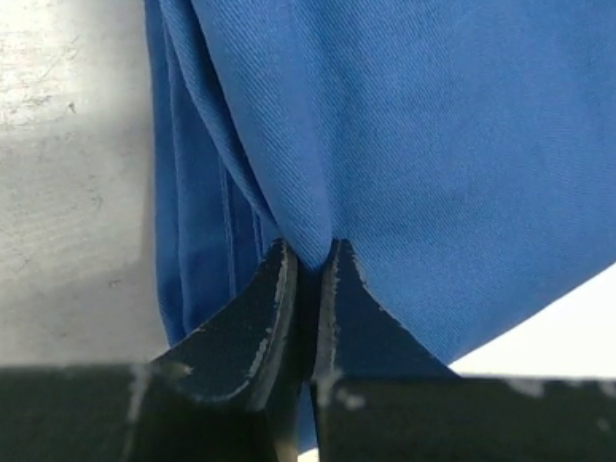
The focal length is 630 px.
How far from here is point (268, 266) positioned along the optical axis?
4.77 inches

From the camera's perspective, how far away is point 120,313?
0.177m

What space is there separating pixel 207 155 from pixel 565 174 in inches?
4.98

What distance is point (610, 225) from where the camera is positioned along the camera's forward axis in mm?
225

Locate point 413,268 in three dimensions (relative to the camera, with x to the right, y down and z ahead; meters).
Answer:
(0.029, 0.010, 0.172)

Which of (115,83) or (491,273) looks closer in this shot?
(115,83)

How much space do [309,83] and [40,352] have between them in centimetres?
9.8

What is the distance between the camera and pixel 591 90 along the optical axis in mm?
217

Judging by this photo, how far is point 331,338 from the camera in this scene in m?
0.088

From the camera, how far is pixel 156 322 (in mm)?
183

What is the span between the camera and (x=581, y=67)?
0.697 ft

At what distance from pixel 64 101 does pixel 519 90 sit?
134mm

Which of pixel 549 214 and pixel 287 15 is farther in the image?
pixel 549 214

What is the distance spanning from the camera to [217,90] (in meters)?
0.133

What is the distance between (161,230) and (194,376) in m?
0.099

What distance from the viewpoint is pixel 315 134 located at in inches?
5.74

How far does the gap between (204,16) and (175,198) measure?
5.6 cm

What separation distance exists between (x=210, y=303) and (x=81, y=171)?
0.049 metres

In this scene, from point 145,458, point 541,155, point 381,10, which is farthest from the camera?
point 541,155

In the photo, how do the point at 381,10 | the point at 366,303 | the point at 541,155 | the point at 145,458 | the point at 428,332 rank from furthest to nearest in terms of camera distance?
the point at 541,155
the point at 428,332
the point at 381,10
the point at 366,303
the point at 145,458

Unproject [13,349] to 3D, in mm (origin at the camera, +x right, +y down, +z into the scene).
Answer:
(-74, 29, 163)

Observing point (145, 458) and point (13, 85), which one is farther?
point (13, 85)

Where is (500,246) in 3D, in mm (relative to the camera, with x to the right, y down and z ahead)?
(60, 5, 193)
